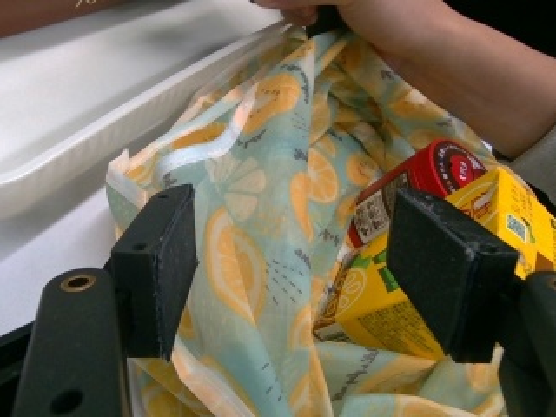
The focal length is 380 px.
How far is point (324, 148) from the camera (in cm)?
28.8
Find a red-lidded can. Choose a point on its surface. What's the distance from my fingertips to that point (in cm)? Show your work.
Where the fingertips would meet: pixel (289, 215), depth ≈ 11.2 cm
Red-lidded can: pixel (443, 167), depth ≈ 21.3 cm
Forward = object depth - fingertip depth = 21.3 - 11.2 = 10.1 cm
Right of the fingertips ≈ 9.7 cm
Down from the fingertips ≈ -2.5 cm
Distance = √(forward² + right² + down²) = √(10.1² + 9.7² + (-2.5)²) = 14.2 cm
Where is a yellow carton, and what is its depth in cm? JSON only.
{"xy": [497, 198], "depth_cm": 15.5}
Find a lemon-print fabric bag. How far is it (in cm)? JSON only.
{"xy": [254, 152], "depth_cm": 16.5}
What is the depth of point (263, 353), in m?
0.112
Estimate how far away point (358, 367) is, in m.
0.161
